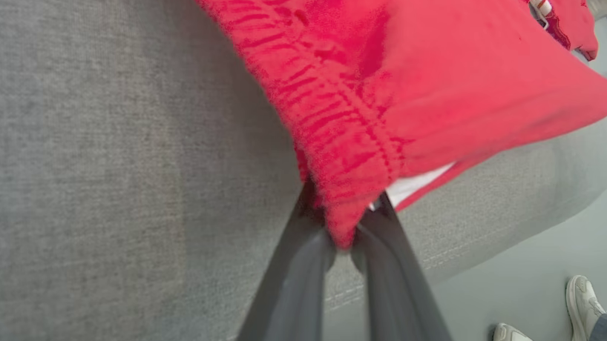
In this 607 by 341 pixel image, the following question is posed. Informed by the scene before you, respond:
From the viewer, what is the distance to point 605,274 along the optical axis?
1100mm

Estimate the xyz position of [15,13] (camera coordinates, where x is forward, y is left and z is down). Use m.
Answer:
(0.094, 0.076, -0.041)

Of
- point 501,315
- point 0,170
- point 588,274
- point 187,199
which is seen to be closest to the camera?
point 0,170

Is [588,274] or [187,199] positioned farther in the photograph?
[588,274]

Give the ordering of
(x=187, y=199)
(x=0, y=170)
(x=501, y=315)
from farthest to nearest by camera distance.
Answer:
(x=501, y=315), (x=187, y=199), (x=0, y=170)

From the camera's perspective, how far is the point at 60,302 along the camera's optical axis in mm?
98

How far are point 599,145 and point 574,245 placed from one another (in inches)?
31.60

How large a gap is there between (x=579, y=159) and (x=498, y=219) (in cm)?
19.8

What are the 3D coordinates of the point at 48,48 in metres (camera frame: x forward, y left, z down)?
(0.098, 0.069, -0.033)

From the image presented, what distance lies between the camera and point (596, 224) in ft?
3.87

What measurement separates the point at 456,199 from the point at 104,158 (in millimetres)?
183

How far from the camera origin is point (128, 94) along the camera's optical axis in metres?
0.11

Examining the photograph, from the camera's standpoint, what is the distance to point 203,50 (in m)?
0.12

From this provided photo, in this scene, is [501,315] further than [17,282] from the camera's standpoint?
Yes

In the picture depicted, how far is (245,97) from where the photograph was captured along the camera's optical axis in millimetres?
131

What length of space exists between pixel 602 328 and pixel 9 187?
3.654ft

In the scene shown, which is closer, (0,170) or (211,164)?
(0,170)

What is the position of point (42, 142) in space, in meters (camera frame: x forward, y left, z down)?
(0.096, 0.068, -0.007)

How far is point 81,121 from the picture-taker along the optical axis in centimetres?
10.1

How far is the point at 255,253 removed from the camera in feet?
0.43

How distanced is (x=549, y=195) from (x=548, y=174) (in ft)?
0.06

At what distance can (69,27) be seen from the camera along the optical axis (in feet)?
0.33

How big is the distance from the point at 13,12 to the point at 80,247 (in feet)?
0.21
